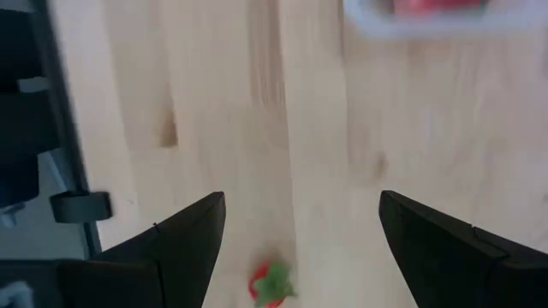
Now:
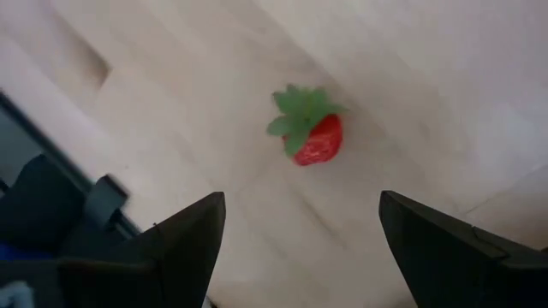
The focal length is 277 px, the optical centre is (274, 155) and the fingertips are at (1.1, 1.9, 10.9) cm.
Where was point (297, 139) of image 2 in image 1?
[263, 299]
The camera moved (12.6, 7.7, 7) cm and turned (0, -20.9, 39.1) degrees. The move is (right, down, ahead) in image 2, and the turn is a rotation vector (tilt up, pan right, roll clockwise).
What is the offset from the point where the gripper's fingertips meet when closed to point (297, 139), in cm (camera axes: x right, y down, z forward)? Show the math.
Match in image 1: (263, 299)
Lens distortion: small
Without the rotation = (263, 299) rotated by (0, 20.9, -39.1) degrees = (468, 252)
Parallax in x = 468 - 297 = 171 px
Pixels from centre = 468 - 274 = 194 px
Depth = (focal length * move right - pixels from centre * move ahead) / parallax = (277 * 12.6 - 194 * 7) / 171 = (3490.2 - 1358) / 171 = 2132.2 / 171 = 12.5 cm
Right of the camera = (x - centre x) * depth / focal length = (297 - 274) * 12.5 / 277 = 1.0 cm
Down from the camera = (y - centre y) * depth / focal length = (139 - 155) * 12.5 / 277 = -0.7 cm
From the fingertips = (right, down, depth) - fingertips = (1.0, -0.7, 12.5) - (1.1, 1.9, 10.9) = (-0.1, -2.6, 1.6) cm
Would the fingertips close on that exact spot? no
